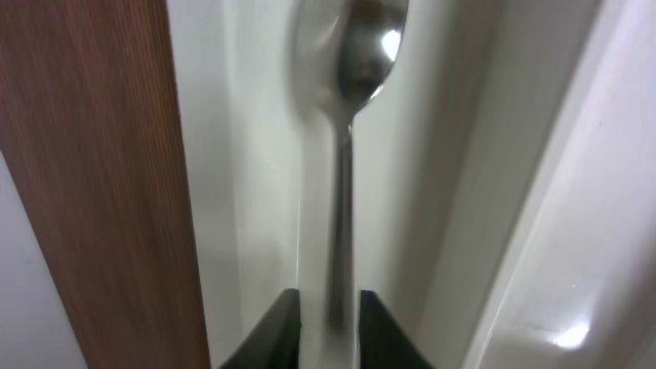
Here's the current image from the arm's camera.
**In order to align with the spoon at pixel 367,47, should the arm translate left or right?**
right

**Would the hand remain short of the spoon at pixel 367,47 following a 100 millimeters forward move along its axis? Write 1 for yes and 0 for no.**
0

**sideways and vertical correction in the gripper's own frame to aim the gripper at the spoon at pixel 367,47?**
15 millimeters right and 66 millimeters up

